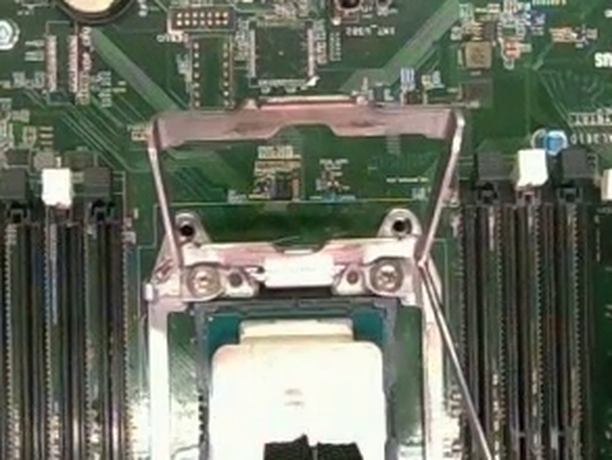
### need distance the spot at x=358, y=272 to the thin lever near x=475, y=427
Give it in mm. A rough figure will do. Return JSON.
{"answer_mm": 51}

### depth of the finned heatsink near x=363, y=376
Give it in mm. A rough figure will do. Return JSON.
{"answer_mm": null}

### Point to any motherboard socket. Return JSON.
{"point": [182, 423]}

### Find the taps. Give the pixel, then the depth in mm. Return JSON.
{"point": null, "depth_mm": null}

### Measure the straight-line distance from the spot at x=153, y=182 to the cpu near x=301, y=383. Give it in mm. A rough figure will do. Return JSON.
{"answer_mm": 64}

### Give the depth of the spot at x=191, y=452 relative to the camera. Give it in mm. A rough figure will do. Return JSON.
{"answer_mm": 218}

